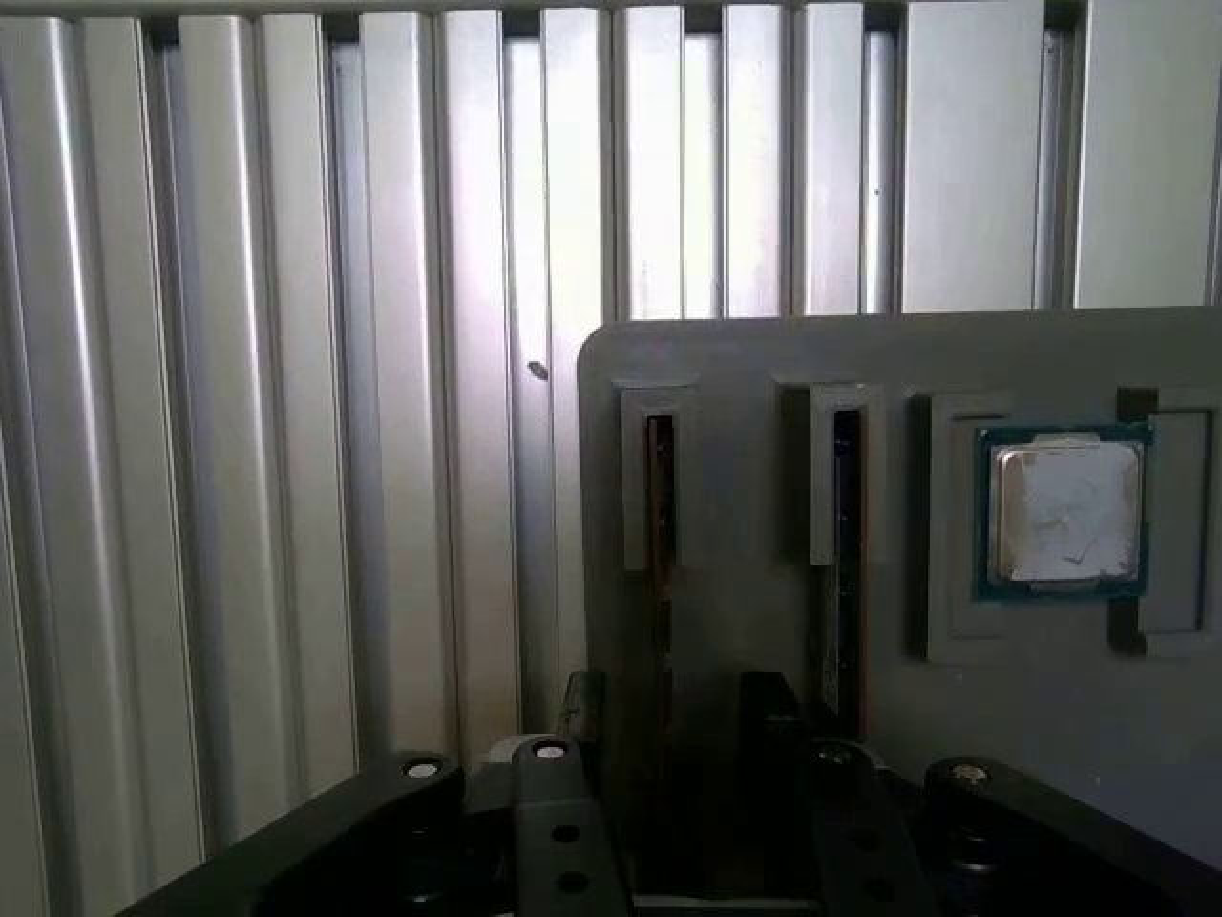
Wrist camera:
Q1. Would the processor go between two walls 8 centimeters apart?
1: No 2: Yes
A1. 2

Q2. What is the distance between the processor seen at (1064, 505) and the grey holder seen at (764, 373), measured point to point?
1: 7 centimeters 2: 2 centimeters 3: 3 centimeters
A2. 1

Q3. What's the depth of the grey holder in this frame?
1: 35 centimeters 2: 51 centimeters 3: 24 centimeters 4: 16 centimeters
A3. 4

